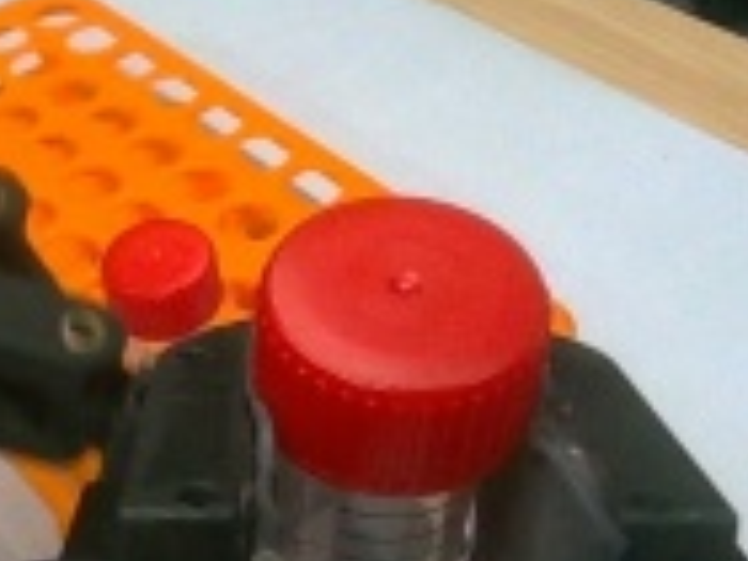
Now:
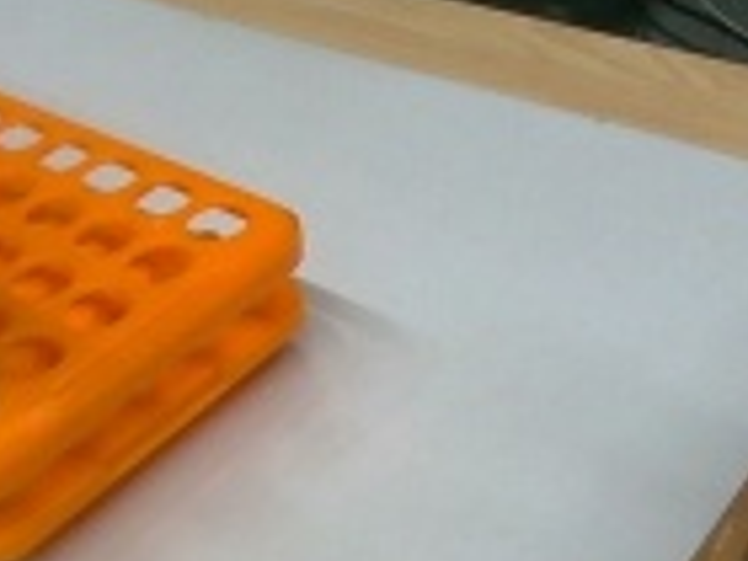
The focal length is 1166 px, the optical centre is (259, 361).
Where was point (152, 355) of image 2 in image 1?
hidden
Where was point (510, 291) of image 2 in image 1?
out of view
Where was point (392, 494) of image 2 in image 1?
out of view
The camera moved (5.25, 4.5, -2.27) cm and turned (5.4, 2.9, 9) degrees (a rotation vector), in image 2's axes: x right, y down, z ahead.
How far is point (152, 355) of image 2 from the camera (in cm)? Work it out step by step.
Same point in image 1: hidden, so can't triangulate
Depth by eye ≈ 28.8 cm
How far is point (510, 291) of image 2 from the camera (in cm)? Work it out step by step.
Same point in image 1: out of view, so can't triangulate
Depth by eye ≈ 35.6 cm
